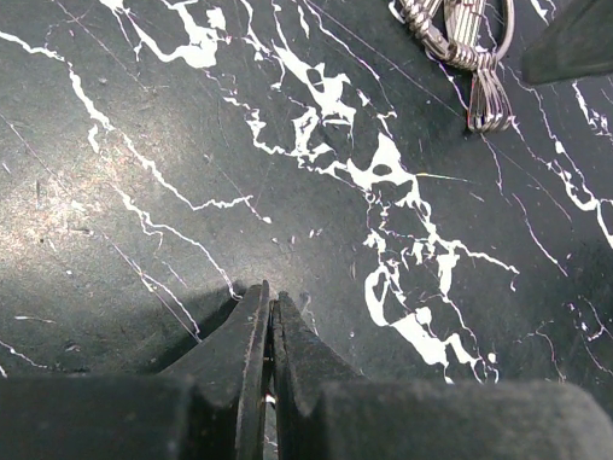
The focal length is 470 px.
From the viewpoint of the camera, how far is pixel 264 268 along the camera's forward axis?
154 millimetres

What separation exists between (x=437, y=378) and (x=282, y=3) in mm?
154

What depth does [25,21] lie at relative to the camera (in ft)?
0.411

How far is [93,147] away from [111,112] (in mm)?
12

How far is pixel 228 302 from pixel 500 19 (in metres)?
0.204

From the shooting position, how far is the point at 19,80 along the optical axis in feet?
0.401

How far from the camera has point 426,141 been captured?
204mm

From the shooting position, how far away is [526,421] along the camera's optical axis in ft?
0.107

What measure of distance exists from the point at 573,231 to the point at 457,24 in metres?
0.122

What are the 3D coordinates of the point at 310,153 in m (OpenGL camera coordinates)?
(0.001, 0.027, -0.171)

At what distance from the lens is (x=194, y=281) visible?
0.141m

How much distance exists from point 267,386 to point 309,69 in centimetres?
11.3

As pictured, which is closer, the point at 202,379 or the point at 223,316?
the point at 202,379

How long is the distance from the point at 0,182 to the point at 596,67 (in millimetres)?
199

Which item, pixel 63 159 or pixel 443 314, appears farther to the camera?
pixel 443 314

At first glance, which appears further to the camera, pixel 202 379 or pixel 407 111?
pixel 407 111

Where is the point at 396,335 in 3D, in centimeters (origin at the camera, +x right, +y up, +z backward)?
(3.4, -4.0, -18.0)

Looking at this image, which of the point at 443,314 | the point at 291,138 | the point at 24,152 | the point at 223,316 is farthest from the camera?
the point at 443,314

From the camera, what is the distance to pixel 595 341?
251 millimetres

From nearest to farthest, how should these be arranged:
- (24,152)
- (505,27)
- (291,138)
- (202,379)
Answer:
(202,379), (24,152), (291,138), (505,27)

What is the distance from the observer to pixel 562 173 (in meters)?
0.257

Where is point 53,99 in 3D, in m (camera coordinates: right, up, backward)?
(-0.070, 0.036, -0.126)

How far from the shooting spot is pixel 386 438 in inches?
1.23
